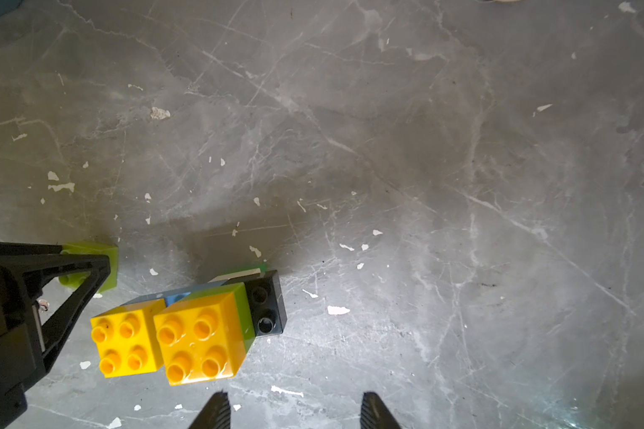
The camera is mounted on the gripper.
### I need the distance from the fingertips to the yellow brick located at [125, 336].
My estimate: 99 mm.

